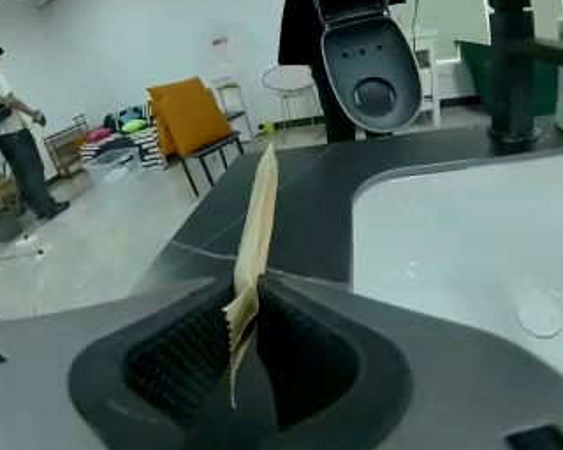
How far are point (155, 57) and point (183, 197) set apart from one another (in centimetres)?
193.3

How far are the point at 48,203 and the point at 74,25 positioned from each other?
2.625m

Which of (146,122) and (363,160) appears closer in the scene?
(363,160)

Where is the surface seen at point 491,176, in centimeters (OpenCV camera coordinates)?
(25.0, -4.1, 27.5)

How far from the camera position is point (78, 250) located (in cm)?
169.0

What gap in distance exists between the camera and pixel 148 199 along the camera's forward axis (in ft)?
7.160

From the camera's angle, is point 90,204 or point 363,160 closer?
point 363,160

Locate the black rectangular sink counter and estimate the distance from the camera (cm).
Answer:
[303,187], 35.1 cm

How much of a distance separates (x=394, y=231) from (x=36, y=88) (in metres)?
4.740

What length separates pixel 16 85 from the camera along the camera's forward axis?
227.0 cm

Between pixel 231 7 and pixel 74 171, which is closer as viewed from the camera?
pixel 231 7

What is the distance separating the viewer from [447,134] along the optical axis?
34.8 centimetres

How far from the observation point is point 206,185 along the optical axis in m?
2.160

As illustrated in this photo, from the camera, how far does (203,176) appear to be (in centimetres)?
229.3

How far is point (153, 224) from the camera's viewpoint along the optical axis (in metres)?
1.846

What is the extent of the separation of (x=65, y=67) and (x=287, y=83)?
350.0cm

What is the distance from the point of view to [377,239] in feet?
0.862

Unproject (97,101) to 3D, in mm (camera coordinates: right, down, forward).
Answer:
(-2712, -1691, 3009)

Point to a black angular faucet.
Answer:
(519, 74)
